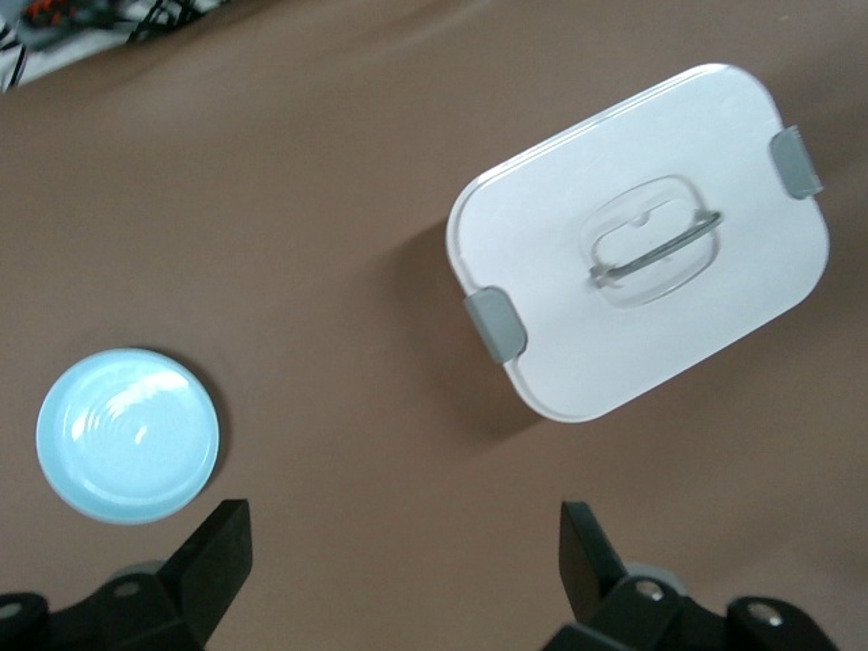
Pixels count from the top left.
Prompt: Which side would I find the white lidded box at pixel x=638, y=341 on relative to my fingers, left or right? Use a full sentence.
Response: Horizontally, the white lidded box at pixel x=638, y=341 is offset from the gripper to the right.

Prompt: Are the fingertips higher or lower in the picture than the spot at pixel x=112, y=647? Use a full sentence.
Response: In the picture, the fingertips appear higher than the spot at pixel x=112, y=647.

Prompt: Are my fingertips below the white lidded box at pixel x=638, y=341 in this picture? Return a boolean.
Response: True.

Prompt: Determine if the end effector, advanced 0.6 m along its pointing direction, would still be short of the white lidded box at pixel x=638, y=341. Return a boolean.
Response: false

